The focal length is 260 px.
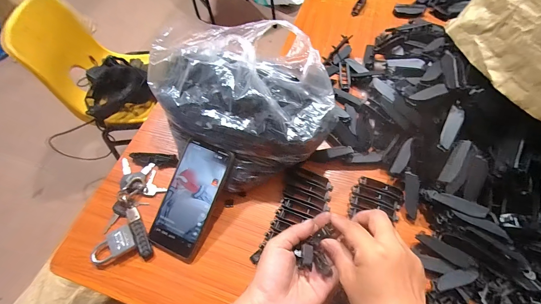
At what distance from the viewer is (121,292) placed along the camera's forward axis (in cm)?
36.5

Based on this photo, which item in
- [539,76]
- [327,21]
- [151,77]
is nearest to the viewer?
[539,76]

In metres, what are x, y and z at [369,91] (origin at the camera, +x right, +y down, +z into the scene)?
(0.197, -0.120, 0.521)

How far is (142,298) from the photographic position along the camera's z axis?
0.357 meters

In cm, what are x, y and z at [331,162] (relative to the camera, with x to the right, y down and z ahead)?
(10.3, 1.8, 44.4)

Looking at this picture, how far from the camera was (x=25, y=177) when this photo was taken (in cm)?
110.1

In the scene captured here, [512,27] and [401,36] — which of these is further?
[401,36]

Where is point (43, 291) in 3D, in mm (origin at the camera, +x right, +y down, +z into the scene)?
(-528, 325, 611)

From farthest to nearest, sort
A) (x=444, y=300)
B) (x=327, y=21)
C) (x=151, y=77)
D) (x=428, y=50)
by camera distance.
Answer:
(x=327, y=21) → (x=428, y=50) → (x=151, y=77) → (x=444, y=300)

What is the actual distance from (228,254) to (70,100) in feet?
2.689

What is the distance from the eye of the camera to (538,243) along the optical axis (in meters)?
0.334

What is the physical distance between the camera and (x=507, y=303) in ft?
1.075

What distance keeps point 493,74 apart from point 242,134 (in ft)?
1.074

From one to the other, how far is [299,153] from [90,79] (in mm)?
855

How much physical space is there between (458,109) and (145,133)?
0.510 m

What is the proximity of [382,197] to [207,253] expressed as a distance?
0.915 ft

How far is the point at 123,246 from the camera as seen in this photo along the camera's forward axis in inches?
14.77

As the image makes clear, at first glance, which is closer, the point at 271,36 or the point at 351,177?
the point at 351,177

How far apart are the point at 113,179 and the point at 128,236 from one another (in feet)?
0.390

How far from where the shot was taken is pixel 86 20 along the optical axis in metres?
1.696

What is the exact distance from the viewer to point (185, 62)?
1.315ft

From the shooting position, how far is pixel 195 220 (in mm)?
380
